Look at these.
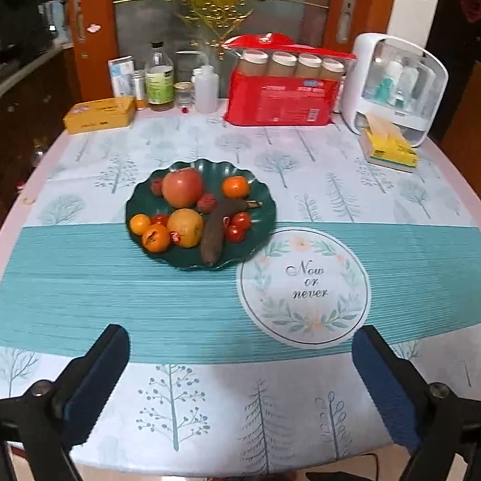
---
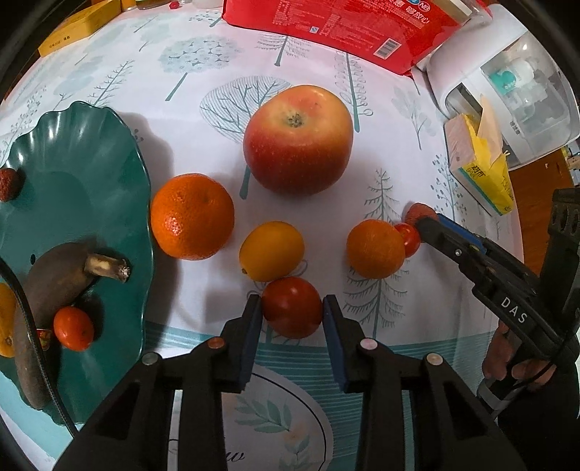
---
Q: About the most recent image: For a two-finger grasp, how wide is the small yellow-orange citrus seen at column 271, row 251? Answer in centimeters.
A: 3.6
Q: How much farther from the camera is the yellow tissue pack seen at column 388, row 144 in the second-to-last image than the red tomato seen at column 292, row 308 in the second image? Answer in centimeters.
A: 47.7
